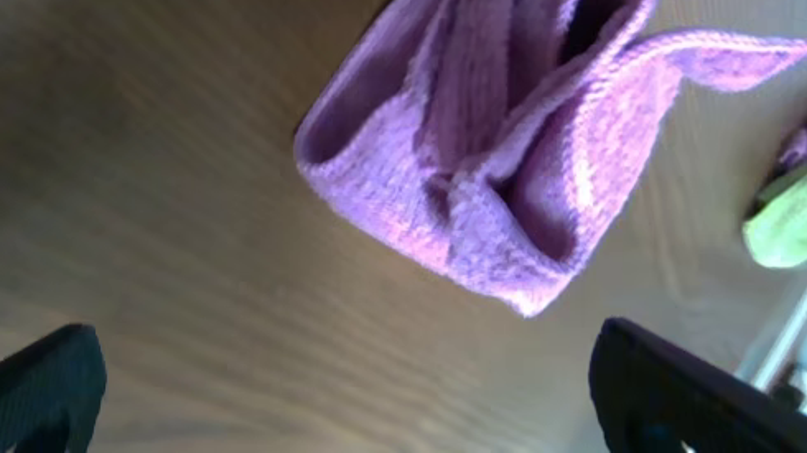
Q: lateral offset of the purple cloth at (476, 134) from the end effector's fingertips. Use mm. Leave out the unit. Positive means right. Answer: 38
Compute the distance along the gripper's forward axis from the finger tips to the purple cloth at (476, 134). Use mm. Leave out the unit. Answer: 59
